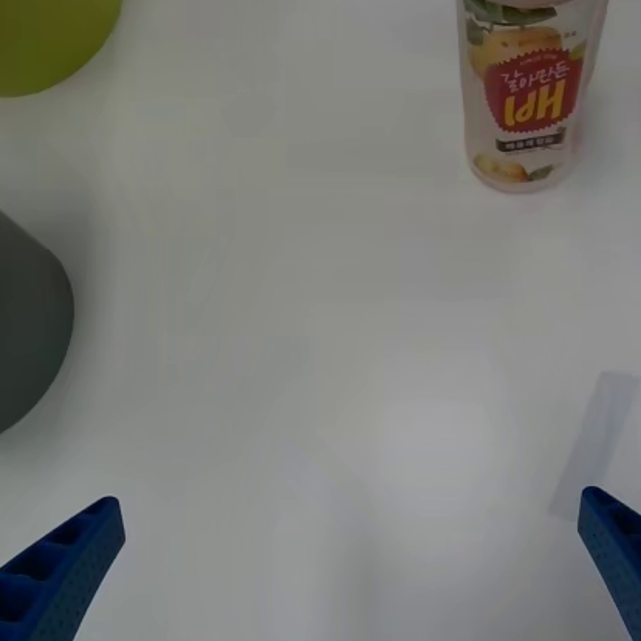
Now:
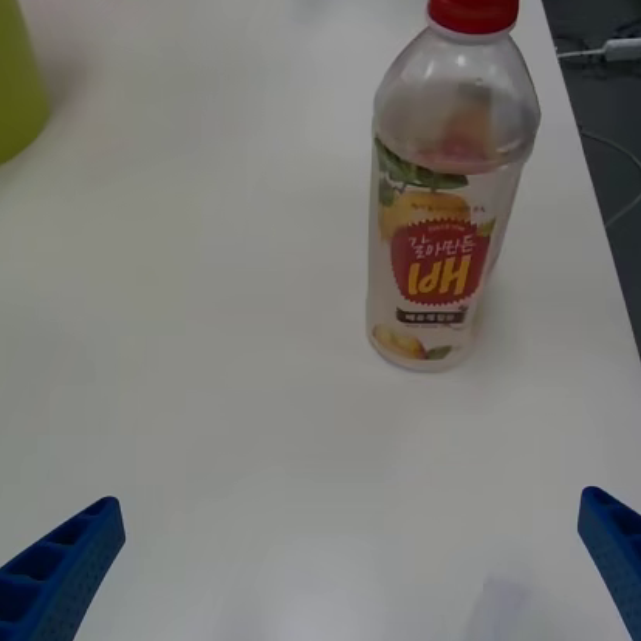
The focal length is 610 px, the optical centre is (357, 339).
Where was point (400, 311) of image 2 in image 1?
[499, 142]
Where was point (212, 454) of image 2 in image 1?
[348, 296]
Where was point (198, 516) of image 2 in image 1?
[347, 349]
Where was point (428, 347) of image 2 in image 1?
[529, 170]
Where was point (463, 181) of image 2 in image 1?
[552, 12]
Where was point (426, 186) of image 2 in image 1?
[514, 24]
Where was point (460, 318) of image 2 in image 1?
[559, 138]
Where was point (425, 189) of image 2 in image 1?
[513, 27]
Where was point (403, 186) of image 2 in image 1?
[491, 26]
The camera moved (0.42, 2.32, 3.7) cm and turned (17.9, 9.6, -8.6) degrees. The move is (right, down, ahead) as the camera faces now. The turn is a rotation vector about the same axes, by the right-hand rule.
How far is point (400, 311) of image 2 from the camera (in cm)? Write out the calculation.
Match in image 1: (499, 142)
Lens distortion: small
Without the rotation = (499, 142) rotated by (-17.9, -9.6, 8.6) degrees = (402, 355)
Disparity in y = 355 - 311 = 44 px
Pixels from centre = 355 - 339 = 16 px
Depth = (focal length * move down - pixels from centre * move ahead) / disparity = (610 * 2.32 - 16 * 3.7) / 44 = (1415.2 - 59.2) / 44 = 1356 / 44 = 30.8 cm
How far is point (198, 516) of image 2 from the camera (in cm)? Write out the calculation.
Match in image 1: (347, 349)
Lens distortion: small
Without the rotation = (347, 349) rotated by (-17.9, -9.6, 8.6) degrees = (223, 539)
Disparity in x = 223 - 198 = 25 px
Pixels from centre = 223 - 357 = -134 px
Depth = (focal length * move right - pixels from centre * move ahead) / disparity = (610 * 0.42 - (-134) * 3.7) / 25 = (256.2 - (-495.8)) / 25 = 752 / 25 = 30.1 cm
